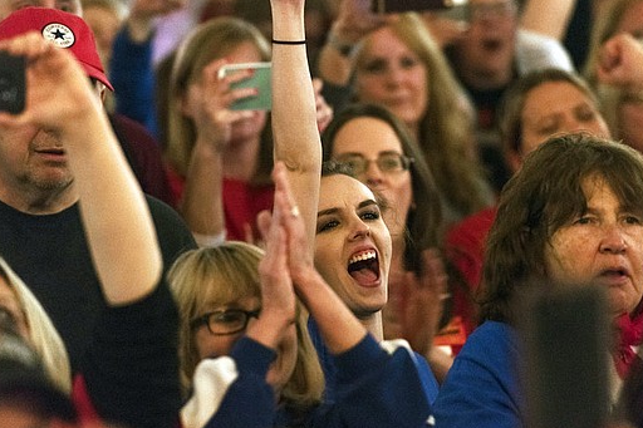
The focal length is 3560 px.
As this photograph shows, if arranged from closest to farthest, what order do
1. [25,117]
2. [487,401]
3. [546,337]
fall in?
[546,337], [25,117], [487,401]

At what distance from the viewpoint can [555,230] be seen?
6.62 m

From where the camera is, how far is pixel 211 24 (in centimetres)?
967

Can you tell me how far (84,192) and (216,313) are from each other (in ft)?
3.80

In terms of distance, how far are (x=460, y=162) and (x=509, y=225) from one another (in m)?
3.53

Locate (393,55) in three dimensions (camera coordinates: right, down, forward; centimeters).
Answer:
(21, -47, 1051)

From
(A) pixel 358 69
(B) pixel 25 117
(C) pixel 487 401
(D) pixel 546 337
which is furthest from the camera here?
(A) pixel 358 69

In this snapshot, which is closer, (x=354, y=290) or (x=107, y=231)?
(x=107, y=231)

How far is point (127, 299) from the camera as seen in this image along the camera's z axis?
17.6 feet

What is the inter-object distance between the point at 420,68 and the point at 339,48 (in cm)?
89

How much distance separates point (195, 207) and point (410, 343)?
122 centimetres

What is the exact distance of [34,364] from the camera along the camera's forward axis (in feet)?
17.4

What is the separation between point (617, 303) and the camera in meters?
6.57

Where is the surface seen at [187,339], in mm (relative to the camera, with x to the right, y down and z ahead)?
(-243, 228, 6472)

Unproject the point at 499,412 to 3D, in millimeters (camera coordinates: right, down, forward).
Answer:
(314, 351, 6302)

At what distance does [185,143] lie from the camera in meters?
9.61

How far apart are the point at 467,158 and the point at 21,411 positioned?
546 cm

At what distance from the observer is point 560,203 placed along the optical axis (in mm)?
6614

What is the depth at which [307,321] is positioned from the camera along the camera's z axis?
274 inches

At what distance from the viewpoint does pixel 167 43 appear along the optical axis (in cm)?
1223

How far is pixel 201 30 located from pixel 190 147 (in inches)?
12.9

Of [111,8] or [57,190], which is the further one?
[111,8]

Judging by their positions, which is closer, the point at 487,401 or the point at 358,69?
the point at 487,401
